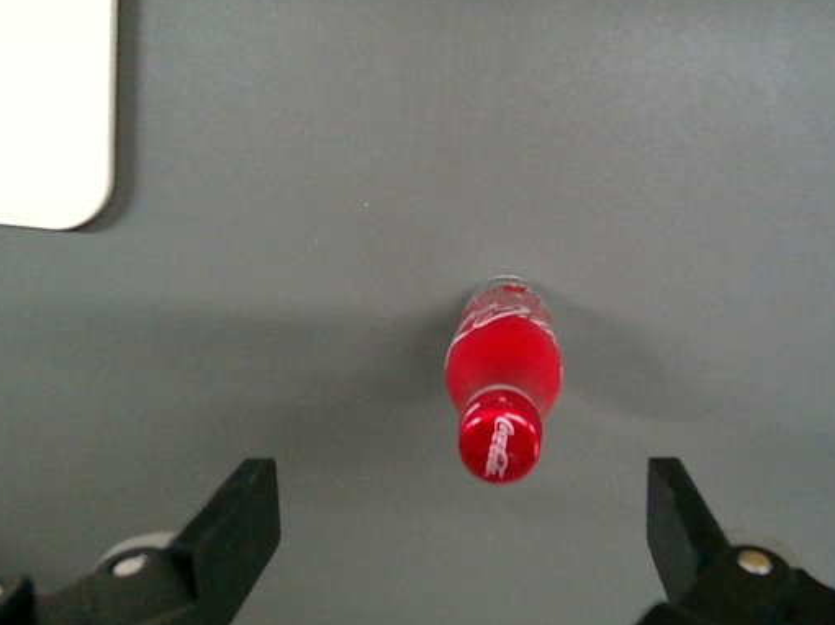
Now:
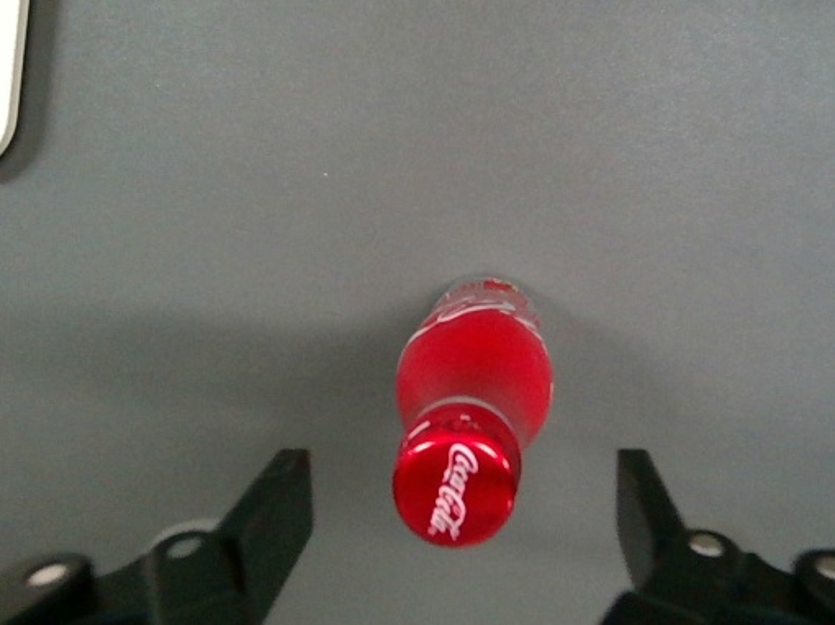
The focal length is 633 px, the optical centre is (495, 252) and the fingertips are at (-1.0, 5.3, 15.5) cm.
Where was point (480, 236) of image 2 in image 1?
[496, 246]
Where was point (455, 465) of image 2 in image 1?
[499, 431]
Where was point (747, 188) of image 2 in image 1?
[715, 192]
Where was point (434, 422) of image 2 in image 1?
[483, 403]
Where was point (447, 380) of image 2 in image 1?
[487, 372]
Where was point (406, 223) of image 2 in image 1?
[435, 239]
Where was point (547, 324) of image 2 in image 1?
[555, 314]
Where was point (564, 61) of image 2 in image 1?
[555, 97]
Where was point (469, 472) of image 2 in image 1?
[508, 434]
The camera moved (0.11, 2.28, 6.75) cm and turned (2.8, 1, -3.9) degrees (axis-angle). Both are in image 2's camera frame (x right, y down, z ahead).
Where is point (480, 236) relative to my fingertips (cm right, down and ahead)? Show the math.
Same point in image 1: (496, 246)
Lens distortion: small
Without the rotation = (496, 246) rotated by (-2.8, -1, 3.9) degrees = (484, 277)
Parallax in y = 277 − 236 = 41 px
Pixels from centre = 277 − 252 = 25 px
Depth = (focal length × move down − pixels from centre × move ahead) / parallax = (633 × 2.28 − 25 × 6.75) / 41 = (1443.24 − 168.75) / 41 = 1274.49 / 41 = 31.1 cm
Right of the camera = (x − centre x) × depth / focal length = (480 − 495) × 31.1 / 633 = -0.7 cm
Down from the camera = (y − centre y) × depth / focal length = (236 − 252) × 31.1 / 633 = -0.8 cm
From the fingertips = (right, down, depth) − fingertips = (-0.7, -0.8, 31.1) − (-1.0, 5.3, 15.5) = (0.3, -6.1, 15.6) cm
Between the fingers? no
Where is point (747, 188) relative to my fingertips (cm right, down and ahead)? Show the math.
Same point in image 1: (715, 192)
Lens distortion: small
Without the rotation = (715, 192) rotated by (-2.8, -1, 3.9) degrees = (705, 238)
Parallax in y = 238 − 188 = 50 px
Pixels from centre = 238 − 252 = -14 px
Depth = (focal length × move down − pixels from centre × move ahead) / parallax = (633 × 2.28 − (-14) × 6.75) / 50 = (1443.24 − (-94.5)) / 50 = 1537.74 / 50 = 30.8 cm
Right of the camera = (x − centre x) × depth / focal length = (747 − 495) × 30.8 / 633 = 12.3 cm
Down from the camera = (y − centre y) × depth / focal length = (188 − 252) × 30.8 / 633 = -3.1 cm
From the fingertips = (right, down, depth) − fingertips = (12.3, -3.1, 30.8) − (-1.0, 5.3, 15.5) = (13.3, -8.4, 15.3) cm
Between the fingers? no
